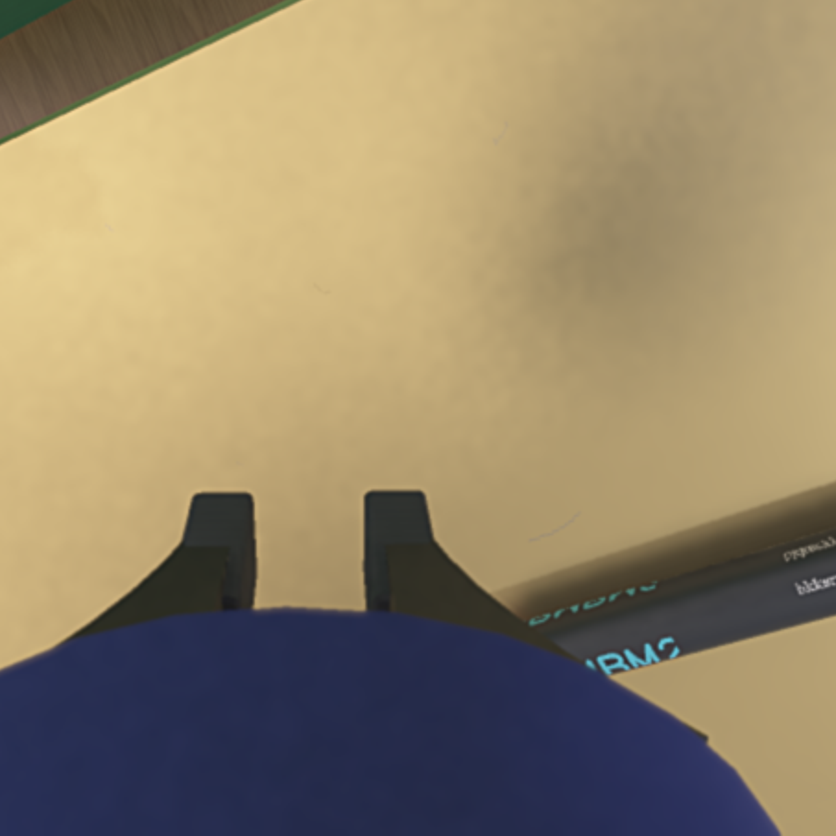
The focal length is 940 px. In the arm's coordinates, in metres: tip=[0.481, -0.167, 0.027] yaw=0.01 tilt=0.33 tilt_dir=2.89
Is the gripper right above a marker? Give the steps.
Marker: pixel (746, 595)
Going straight down, the gripper lands at: (454, 329)
Gap right in the image: about 0.072 m
Gap up in the image: about -0.053 m
Image right, in the arm's axes = (cos(yaw), sin(yaw)) = (cos(0.01), sin(0.01)) = (1.000, 0.010)
Image up, in the arm's axes = (-sin(yaw), cos(yaw)) = (-0.010, 1.000)
Move = gap right * image right + gap up * image up = 0.072 * (1.000, 0.010) + (-0.053) * (-0.010, 1.000) = (0.073, -0.052) m
Target = tip + move = (0.481, -0.167) + (0.073, -0.052) = (0.554, -0.219) m
Length of the move = sqrt(0.073^2 + (-0.052)^2) = 0.090 m
Lined up (within 0.02 m)? 0.090 >= 0.02, so no
